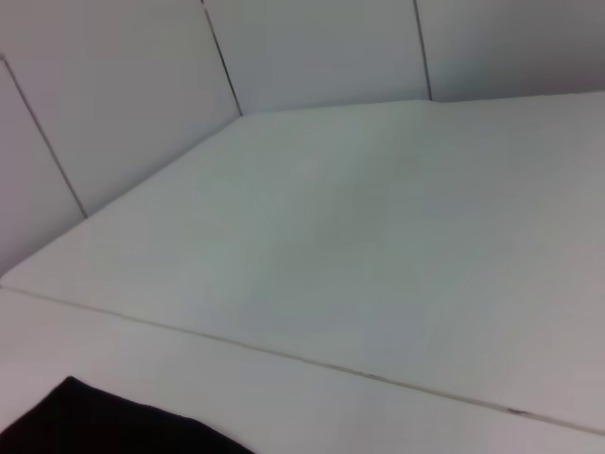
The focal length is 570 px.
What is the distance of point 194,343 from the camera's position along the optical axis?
534 mm

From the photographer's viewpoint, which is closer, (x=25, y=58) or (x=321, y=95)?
(x=25, y=58)

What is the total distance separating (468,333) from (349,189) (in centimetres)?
32.0

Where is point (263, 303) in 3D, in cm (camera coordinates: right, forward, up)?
(-4.4, 56.1, -7.3)

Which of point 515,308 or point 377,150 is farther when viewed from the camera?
point 377,150

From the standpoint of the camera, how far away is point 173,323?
572 millimetres

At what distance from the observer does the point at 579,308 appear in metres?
0.441

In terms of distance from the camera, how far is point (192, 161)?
1.006 meters

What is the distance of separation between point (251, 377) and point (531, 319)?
0.742ft

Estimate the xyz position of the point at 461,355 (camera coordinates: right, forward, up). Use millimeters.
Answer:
(115, 431, -95)

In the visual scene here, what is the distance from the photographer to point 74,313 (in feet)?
2.125

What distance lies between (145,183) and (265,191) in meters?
0.272

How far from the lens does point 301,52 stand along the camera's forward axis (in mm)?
1016

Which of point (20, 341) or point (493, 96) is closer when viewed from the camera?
point (20, 341)

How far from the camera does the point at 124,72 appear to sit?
3.125ft

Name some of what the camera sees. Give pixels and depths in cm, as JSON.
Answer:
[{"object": "shirt", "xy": [105, 420], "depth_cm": 47.6}, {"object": "bare table", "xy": [378, 246], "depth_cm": 59.5}]

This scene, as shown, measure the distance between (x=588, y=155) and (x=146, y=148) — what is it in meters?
0.697

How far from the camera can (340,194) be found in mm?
728
